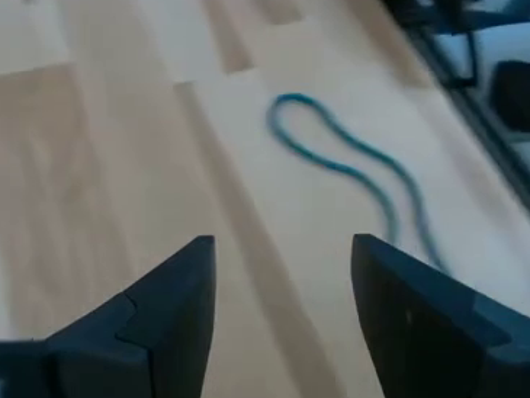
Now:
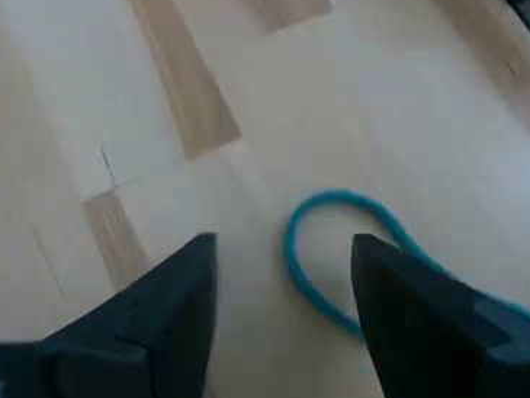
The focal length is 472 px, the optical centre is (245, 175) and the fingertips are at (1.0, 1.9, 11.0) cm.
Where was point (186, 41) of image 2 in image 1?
[228, 23]
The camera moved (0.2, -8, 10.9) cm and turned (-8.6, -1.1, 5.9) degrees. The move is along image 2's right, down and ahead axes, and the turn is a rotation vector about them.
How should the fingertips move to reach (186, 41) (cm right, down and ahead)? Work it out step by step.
Same point in image 1: (228, 23)
Lens distortion: small
Without the rotation = (228, 23) rotated by (8.6, 1.1, -5.9) degrees = (216, -57)
Disparity in y = -57 - 41 = -98 px
Pixels from centre = -57 - 175 = -232 px
Depth = (focal length × move down - pixels from centre × move ahead) / disparity = (472 × (-8) - (-232) × 10.9) / (-98) = (-3776 - (-2528.8)) / (-98) = -1247.2 / (-98) = 12.7 cm
Right of the camera = (x - centre x) × depth / focal length = (186 - 245) × 12.7 / 472 = -1.6 cm
Down from the camera = (y - centre y) × depth / focal length = (41 - 175) × 12.7 / 472 = -3.6 cm
From the fingertips = (right, down, depth) - fingertips = (-1.6, -3.6, 12.7) - (1.0, 1.9, 11.0) = (-2.6, -5.5, 1.7) cm
Between the fingers? no
